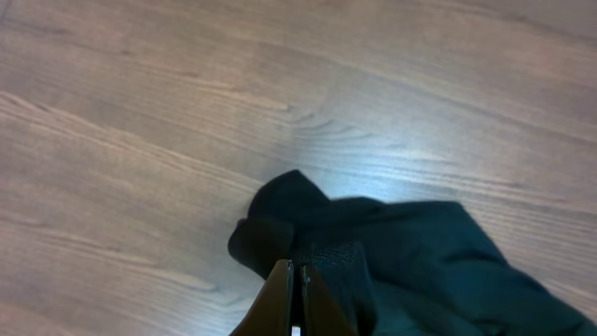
(1) How far away does the spot at (305, 58) sit from the point where this was shot in inches? Round it.
Solution: 18 inches
(2) In three-dimensional space, how far apart are the spot at (33, 63) and the spot at (250, 119) in inches? Round it.
Solution: 14 inches
(3) The spot at (498, 259) — depth in inches? Round it.
Solution: 17 inches
(4) Find the distance between the spot at (520, 178) and the camera. In inches, please. Round it.
Solution: 18 inches
